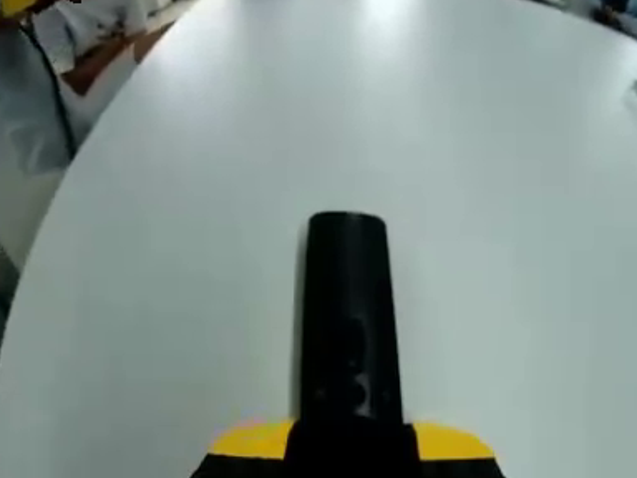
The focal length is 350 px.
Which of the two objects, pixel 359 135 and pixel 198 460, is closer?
pixel 198 460

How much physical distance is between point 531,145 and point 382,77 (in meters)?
0.132

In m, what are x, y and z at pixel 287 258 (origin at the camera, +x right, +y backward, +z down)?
(-0.015, -0.165, 0.009)

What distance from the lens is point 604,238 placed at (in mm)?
163

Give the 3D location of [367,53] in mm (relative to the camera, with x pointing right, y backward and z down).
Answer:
(43, -297, -176)

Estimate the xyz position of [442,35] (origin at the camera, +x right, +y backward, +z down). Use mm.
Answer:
(136, -336, -236)

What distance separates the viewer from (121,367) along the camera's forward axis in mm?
135

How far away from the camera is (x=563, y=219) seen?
0.565ft

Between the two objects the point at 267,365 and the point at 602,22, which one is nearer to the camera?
the point at 267,365

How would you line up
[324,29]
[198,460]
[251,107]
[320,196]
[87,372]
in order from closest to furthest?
[198,460] → [87,372] → [320,196] → [251,107] → [324,29]

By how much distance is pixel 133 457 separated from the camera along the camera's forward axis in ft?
0.364

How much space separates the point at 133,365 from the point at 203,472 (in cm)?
8.3

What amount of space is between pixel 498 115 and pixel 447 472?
0.825 ft

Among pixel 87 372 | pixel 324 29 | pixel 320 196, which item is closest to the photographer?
pixel 87 372

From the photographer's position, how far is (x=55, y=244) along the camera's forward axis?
0.179 metres

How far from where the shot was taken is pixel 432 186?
0.621 ft

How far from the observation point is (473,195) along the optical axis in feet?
0.608

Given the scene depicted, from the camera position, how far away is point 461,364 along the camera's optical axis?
0.130 metres

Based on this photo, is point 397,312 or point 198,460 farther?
point 397,312

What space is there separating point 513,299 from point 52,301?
0.245 meters

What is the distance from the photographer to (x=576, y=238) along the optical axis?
164mm

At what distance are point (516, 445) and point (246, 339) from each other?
12.2 cm

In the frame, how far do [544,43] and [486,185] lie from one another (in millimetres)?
364
